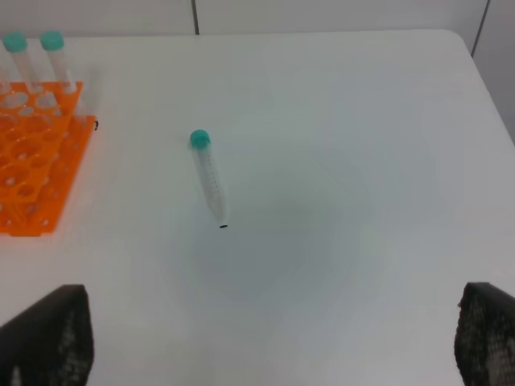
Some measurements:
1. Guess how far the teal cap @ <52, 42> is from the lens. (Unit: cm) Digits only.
50
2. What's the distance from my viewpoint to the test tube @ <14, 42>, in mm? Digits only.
495
